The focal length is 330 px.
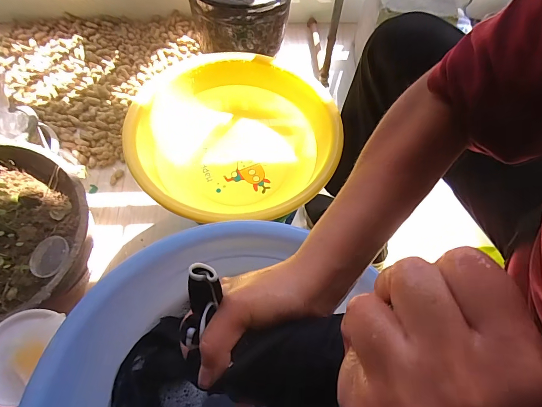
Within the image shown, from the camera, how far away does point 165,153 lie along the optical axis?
0.58 metres

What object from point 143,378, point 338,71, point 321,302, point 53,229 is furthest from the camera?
point 338,71

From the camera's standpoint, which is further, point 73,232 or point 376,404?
point 73,232

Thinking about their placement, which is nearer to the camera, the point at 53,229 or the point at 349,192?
the point at 349,192

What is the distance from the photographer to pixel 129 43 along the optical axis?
1.03m

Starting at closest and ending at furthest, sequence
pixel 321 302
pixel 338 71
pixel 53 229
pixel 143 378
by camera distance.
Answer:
pixel 321 302, pixel 143 378, pixel 53 229, pixel 338 71

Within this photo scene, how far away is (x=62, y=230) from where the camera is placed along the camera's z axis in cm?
59.6

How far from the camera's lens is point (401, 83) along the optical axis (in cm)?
44.0

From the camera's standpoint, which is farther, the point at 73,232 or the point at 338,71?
the point at 338,71

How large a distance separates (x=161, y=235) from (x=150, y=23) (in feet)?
2.39

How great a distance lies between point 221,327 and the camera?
0.21 metres

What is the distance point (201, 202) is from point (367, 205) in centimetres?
37.0

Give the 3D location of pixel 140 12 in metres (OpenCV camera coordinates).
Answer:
(-0.466, -0.681, 1.171)

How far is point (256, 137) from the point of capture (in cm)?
62.0

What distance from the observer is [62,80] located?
958 mm

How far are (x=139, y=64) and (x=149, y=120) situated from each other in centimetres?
55.0

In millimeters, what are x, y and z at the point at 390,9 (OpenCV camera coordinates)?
(299, -485, 823)

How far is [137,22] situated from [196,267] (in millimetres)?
1155

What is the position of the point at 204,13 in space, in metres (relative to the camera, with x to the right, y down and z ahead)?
(-0.143, -0.407, 0.703)

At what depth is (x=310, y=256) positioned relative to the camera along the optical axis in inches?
9.50

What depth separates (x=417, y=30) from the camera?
0.39 m

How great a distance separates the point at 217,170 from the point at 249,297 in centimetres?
40.6

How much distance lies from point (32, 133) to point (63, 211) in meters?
0.20
